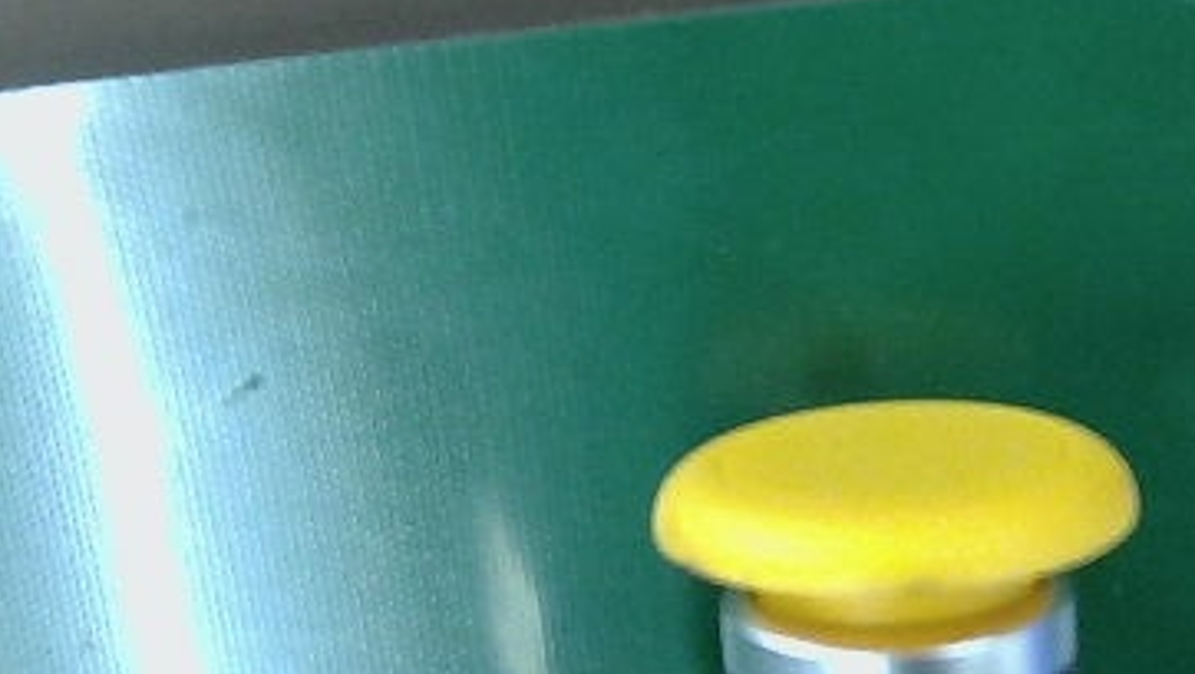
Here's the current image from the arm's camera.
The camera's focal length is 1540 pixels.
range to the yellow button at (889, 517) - 13cm
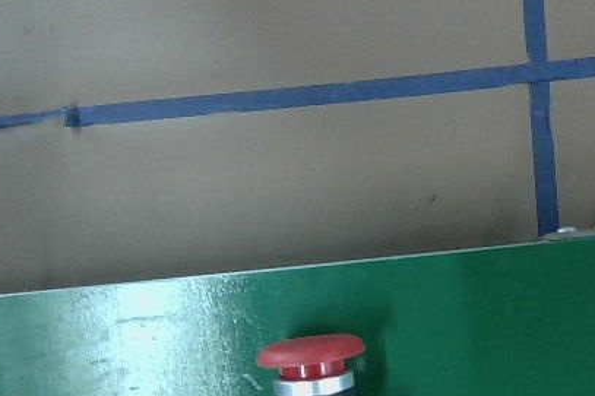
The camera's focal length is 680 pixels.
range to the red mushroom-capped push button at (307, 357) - 25cm
